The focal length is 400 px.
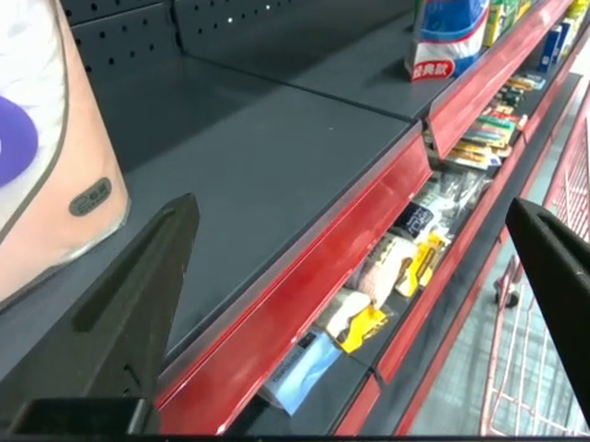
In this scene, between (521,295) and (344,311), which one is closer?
(344,311)

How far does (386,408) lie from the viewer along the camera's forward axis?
0.89 m

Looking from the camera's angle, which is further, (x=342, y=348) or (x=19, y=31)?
(x=342, y=348)

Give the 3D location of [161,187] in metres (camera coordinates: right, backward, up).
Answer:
(-0.089, -0.281, 0.023)

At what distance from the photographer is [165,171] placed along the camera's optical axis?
295 mm

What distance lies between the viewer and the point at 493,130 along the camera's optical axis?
3.308 feet

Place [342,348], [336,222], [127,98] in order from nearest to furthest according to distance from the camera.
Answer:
[336,222] < [127,98] < [342,348]

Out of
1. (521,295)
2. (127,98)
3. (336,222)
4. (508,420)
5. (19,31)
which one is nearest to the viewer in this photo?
(19,31)

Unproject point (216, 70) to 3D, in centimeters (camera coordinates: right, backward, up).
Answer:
(-8.0, -42.9, 15.7)

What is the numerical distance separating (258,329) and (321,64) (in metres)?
0.31

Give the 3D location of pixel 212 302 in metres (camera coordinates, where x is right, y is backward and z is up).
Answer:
(-0.040, -0.203, -0.041)

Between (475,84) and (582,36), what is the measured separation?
143.5 cm

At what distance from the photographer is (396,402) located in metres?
0.90

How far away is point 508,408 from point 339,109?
0.99 metres

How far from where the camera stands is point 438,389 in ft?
3.36

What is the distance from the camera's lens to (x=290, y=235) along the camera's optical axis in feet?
0.77

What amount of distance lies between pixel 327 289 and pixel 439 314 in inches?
35.98

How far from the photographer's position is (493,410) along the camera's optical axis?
0.95 metres

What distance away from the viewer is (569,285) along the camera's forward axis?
0.300ft

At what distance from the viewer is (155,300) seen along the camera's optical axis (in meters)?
0.10

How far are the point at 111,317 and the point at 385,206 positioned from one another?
9.21 inches

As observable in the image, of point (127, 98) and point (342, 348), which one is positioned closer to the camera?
point (127, 98)

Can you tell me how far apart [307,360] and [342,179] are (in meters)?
0.37
